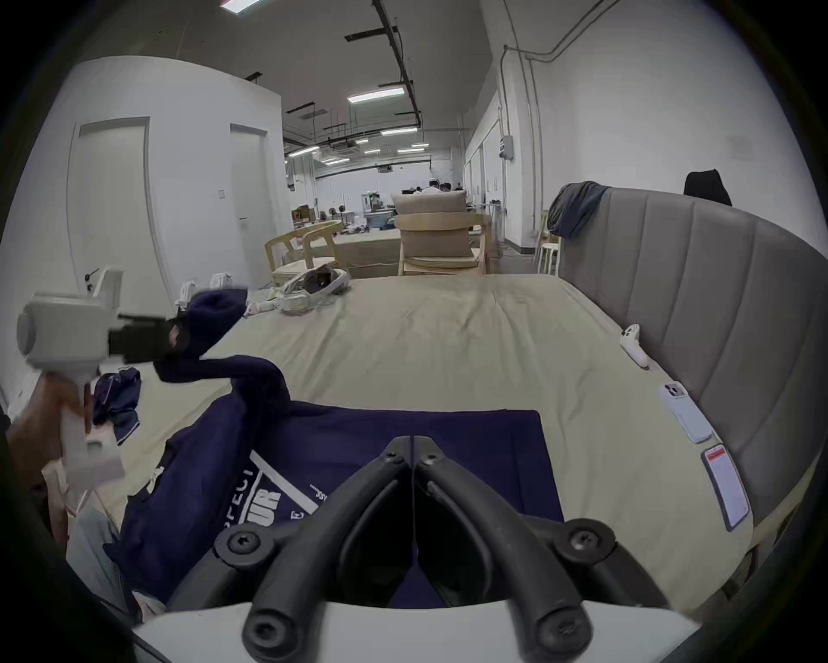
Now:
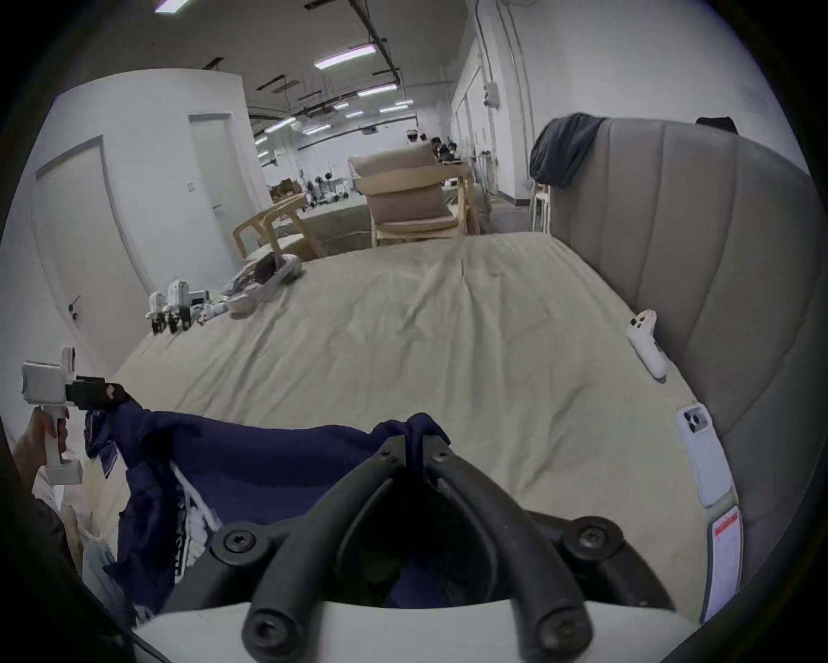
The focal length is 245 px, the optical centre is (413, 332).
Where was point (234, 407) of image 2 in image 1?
[311, 381]
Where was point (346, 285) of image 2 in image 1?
[399, 300]
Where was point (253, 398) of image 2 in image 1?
[331, 375]
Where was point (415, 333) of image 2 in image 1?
[470, 334]
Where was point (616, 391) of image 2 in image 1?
[614, 373]
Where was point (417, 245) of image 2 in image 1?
[451, 277]
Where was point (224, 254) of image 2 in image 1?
[243, 266]
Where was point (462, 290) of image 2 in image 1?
[498, 311]
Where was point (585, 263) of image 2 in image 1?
[586, 298]
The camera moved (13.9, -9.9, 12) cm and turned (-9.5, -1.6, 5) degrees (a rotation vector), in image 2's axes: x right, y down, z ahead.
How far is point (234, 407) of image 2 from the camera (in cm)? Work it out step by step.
In image 1: (311, 381)
Lens distortion: too large to triangulate
Depth by eye ≈ 34.8 cm
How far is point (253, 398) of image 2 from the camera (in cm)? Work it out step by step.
In image 1: (331, 375)
Lens distortion: too large to triangulate
Depth by eye ≈ 36.1 cm
